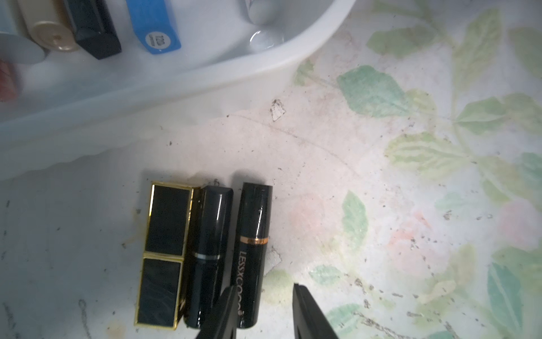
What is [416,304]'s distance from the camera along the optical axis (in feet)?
0.435

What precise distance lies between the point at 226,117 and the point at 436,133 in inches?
5.62

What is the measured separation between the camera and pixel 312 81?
0.405ft

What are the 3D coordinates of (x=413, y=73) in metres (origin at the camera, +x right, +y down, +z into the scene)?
(0.100, -0.068, 0.127)

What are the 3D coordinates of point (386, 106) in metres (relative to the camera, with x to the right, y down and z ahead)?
(0.082, -0.047, 0.127)

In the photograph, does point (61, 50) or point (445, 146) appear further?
point (445, 146)

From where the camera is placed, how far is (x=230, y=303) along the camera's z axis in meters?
0.082

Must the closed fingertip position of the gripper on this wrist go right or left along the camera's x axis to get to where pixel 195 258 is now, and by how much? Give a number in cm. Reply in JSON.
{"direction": "left", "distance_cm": 3.9}

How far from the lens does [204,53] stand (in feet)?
0.388

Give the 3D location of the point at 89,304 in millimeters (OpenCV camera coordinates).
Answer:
(-112, 73, 120)

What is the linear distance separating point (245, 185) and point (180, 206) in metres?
0.037

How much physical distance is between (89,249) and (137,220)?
1.34 inches

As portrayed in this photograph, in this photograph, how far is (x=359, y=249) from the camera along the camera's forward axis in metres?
0.129

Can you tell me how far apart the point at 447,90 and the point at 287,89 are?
110 mm

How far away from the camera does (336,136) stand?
0.412ft

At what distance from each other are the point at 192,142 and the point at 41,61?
0.096m

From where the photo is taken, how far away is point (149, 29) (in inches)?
3.89

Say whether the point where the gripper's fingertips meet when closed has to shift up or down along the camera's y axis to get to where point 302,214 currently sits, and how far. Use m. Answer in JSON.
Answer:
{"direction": "up", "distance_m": 0.030}

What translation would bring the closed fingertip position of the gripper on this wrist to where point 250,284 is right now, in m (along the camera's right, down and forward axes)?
(-0.008, 0.004, 0.013)

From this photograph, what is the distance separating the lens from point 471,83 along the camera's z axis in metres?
0.129

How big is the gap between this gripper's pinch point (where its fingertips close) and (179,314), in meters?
0.053

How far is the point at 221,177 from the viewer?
123mm

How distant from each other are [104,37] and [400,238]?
211 mm

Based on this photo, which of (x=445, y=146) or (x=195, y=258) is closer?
(x=195, y=258)

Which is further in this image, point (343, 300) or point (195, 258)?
point (343, 300)
